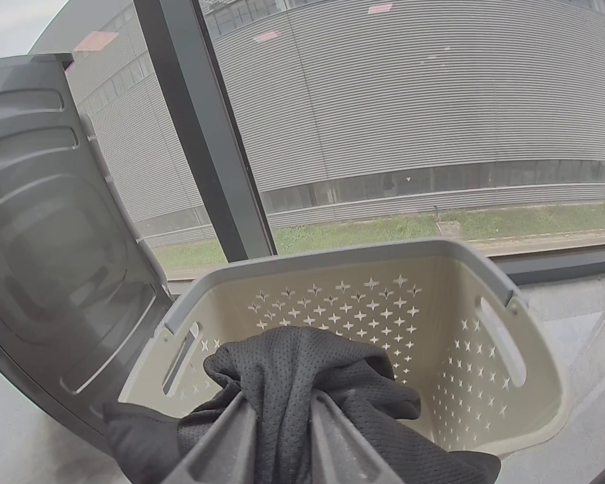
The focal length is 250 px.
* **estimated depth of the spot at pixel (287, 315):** 349 millimeters
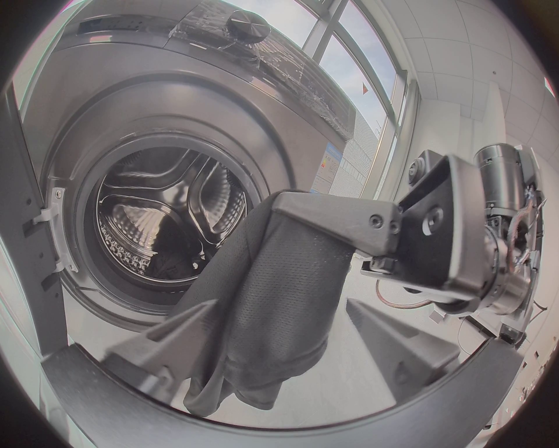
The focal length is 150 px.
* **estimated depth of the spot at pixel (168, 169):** 366 millimeters
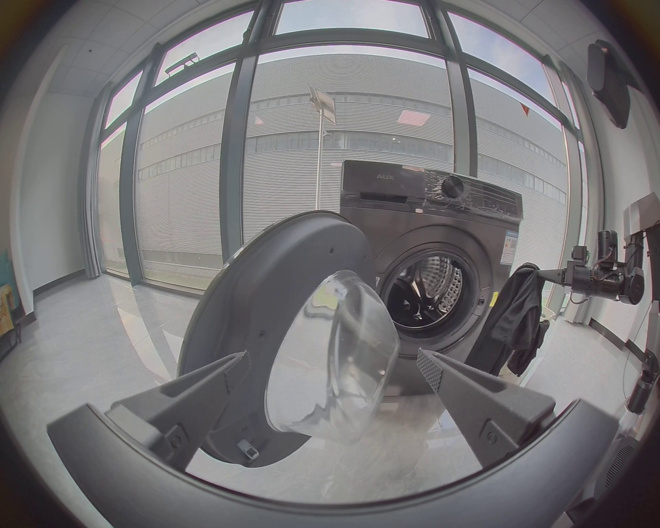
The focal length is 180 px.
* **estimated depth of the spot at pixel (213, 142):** 961 millimeters
